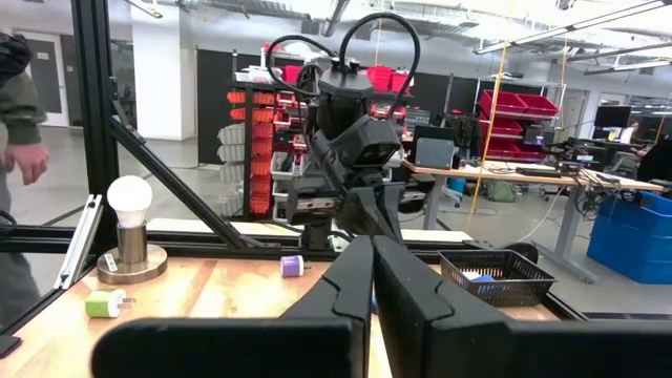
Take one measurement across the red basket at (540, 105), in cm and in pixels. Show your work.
Real size ~ 46.8 cm
Edge pixels: (523, 102), (557, 108)
Size in the image = sqrt((557 - 523)**2 + (108 - 102)**2) = 35 px
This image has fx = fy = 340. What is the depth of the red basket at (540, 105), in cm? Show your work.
Distance = focal length * real size / size in the image = 340 * 46.8 / 35 = 454.6 cm
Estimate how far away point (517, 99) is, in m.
4.608
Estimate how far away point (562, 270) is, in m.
2.654
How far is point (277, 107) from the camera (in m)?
2.434
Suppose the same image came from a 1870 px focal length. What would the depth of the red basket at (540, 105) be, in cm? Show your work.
Distance = focal length * real size / size in the image = 1870 * 46.8 / 35 = 2500.5 cm
